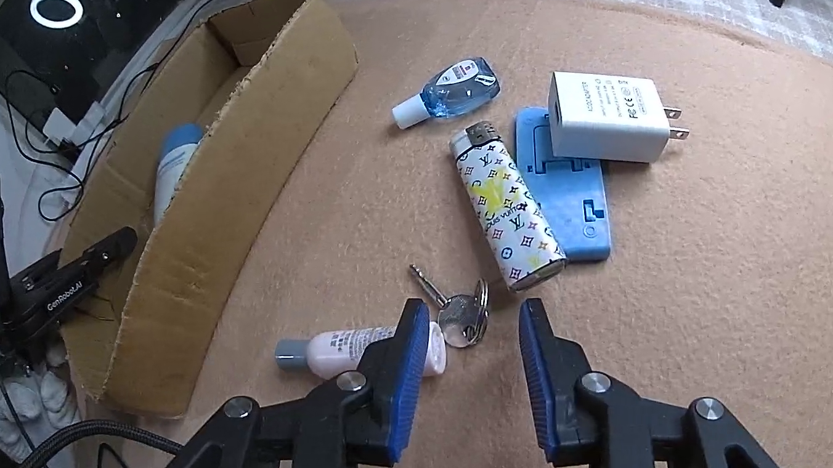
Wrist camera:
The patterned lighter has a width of 22 mm.
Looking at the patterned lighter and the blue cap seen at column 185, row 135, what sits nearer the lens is the patterned lighter.
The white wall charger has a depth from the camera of 139 mm.
